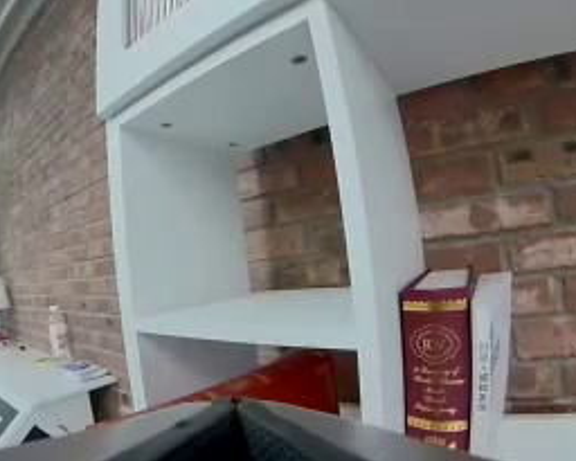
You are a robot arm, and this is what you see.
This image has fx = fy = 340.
**Question:** Along the camera's viewing axis, how much farther is pixel (30, 367) than the upright book at (437, 358)?
A: 1312 mm
B: 732 mm
C: 4222 mm
D: 2354 mm
**Answer:** B

**Question:** Along the camera's viewing axis, how much farther is pixel (75, 66) than pixel (401, 217)?
A: 202 mm
B: 107 mm
C: 714 mm
D: 379 mm
**Answer:** C

**Question:** Along the camera's viewing axis, how much farther is pixel (311, 169) than pixel (142, 61)?
A: 143 mm
B: 256 mm
C: 80 mm
**Answer:** B

**Question:** Along the camera's viewing axis, how much farther is pixel (289, 286) than pixel (489, 399)?
A: 1942 mm
B: 647 mm
C: 1121 mm
D: 374 mm
**Answer:** D

